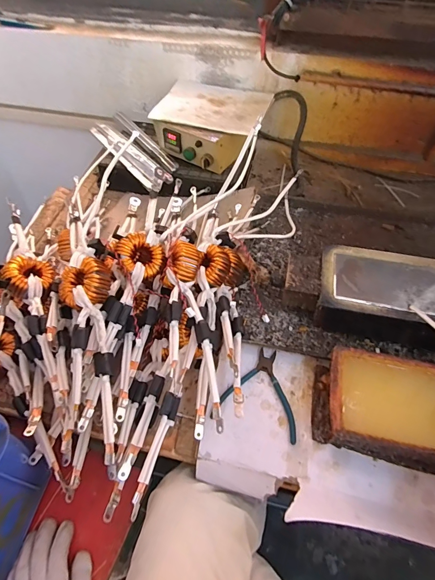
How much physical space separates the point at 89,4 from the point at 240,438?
3.559 ft

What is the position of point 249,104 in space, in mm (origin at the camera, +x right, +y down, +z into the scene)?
(76, -439, 824)

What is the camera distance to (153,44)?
0.850 metres

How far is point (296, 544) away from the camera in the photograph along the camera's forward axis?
1.102 m

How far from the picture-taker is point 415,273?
57.8cm

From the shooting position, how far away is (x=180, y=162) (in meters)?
0.858

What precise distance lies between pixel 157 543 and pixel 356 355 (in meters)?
0.367

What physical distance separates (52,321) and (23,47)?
860 millimetres

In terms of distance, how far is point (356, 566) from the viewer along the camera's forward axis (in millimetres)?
1060

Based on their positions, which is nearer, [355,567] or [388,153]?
[388,153]

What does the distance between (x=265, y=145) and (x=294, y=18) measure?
28.6 centimetres

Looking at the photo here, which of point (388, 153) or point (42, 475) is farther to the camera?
point (388, 153)

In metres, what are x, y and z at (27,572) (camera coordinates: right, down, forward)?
(-0.249, 0.369, 0.454)

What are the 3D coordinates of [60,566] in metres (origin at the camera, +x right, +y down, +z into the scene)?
(-0.209, 0.366, 0.460)

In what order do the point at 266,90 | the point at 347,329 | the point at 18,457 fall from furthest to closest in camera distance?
the point at 266,90 > the point at 347,329 > the point at 18,457

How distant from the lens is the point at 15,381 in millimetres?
556

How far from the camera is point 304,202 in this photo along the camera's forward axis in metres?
0.820

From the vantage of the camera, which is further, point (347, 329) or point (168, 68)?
point (168, 68)

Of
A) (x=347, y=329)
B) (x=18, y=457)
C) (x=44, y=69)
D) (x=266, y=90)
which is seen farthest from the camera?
(x=44, y=69)

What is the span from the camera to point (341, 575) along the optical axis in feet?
3.446

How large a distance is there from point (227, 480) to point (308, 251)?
1.512 ft

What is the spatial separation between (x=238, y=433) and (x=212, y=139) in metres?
0.581

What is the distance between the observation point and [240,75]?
33.97 inches
